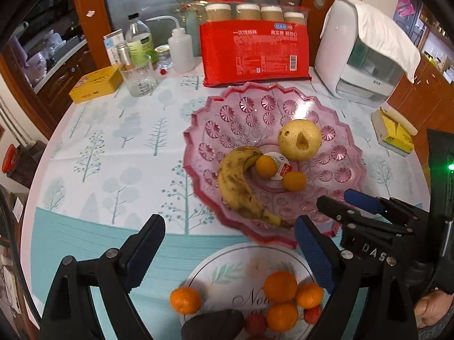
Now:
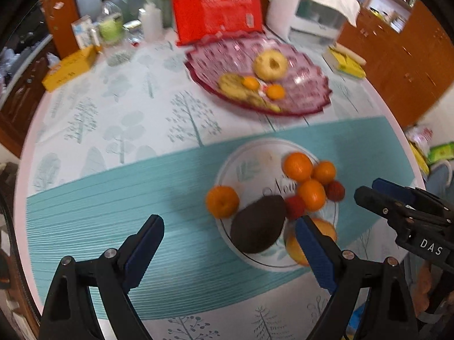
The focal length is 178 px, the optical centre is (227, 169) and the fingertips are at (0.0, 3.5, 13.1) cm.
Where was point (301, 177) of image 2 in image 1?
[276, 299]
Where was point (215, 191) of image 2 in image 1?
[180, 292]
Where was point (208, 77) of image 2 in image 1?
[214, 150]
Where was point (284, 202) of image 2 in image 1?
[243, 323]
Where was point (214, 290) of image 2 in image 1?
out of view
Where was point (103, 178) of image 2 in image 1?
[96, 230]
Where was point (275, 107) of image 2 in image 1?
[275, 218]
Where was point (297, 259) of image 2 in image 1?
out of view
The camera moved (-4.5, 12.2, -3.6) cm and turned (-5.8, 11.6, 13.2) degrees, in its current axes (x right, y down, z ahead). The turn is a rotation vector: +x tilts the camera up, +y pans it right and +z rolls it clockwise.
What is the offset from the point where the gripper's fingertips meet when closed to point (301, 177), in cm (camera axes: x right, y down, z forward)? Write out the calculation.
In image 1: (276, 299)
Lens distortion: too large to triangulate
Depth ≈ 23.5 cm
Right of the camera ≈ 10.4 cm
Down from the camera ≈ 1.2 cm
From the fingertips = (right, down, depth) - fingertips = (10.4, 1.2, 23.5) - (0.0, 3.5, 13.1) = (10.4, -2.3, 10.4) cm
Is that point where the fingertips would close? no
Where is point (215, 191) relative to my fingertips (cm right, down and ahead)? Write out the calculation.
In image 1: (180, 292)
Lens distortion: too large to triangulate
Depth ≈ 21.0 cm
Right of the camera = (x - centre x) · depth / focal length = (215 - 227) · 21.0 / 178 = -1.4 cm
Down from the camera = (y - centre y) · depth / focal length = (191 - 169) · 21.0 / 178 = 2.6 cm
From the fingertips = (right, down, depth) - fingertips = (-1.4, 2.6, 21.0) - (0.0, 3.5, 13.1) = (-1.4, -0.9, 7.9) cm
Is that point where the fingertips would close? no
